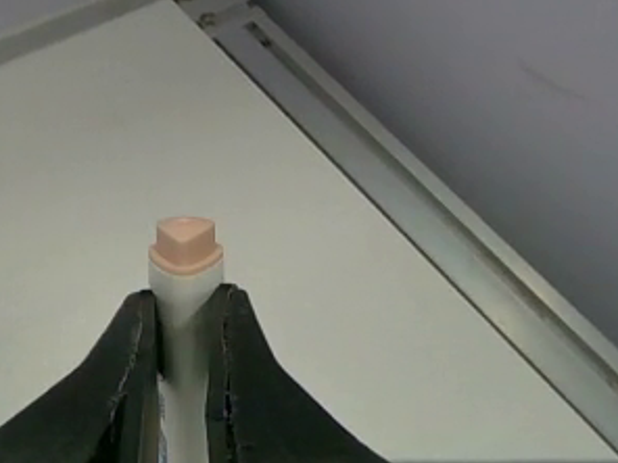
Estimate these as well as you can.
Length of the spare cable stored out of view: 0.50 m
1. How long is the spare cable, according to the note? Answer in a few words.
0.50 m
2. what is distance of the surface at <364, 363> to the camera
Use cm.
37.6 cm
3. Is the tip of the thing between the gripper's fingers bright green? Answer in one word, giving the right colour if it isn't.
Peach
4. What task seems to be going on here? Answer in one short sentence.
The gripper seems to be picking up or moving a white, pen-like object over a pale surface.
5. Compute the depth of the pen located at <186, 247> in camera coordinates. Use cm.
13.5 cm
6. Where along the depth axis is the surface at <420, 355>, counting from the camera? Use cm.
38.1 cm
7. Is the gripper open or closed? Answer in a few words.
Closed around an object
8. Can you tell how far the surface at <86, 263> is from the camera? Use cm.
39.2 cm
